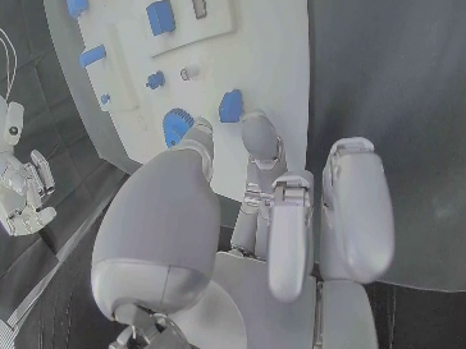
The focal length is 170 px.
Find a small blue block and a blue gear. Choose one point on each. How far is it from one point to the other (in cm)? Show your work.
Small blue block: at (160, 14), depth ≈ 12.1 cm
Blue gear: at (177, 122), depth ≈ 19.7 cm
Difference across the image ≈ 6.2 cm
Depth difference = 19.7 - 12.1 = 7.6 cm
Straight-line distance = √(difference across the image² + depth difference²) = √(6.2² + 7.6²) = 9.8 cm
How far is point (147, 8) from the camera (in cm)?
11.8
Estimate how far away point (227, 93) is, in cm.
14.1
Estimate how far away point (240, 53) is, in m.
0.127
